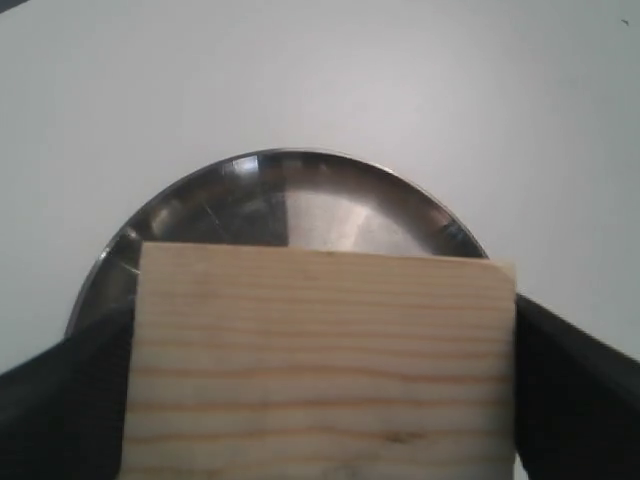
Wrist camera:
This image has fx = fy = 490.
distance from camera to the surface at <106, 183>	332 mm
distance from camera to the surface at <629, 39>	408 mm
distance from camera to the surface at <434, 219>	322 mm
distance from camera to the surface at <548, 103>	378 mm
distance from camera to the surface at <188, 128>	352 mm
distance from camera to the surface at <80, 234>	318 mm
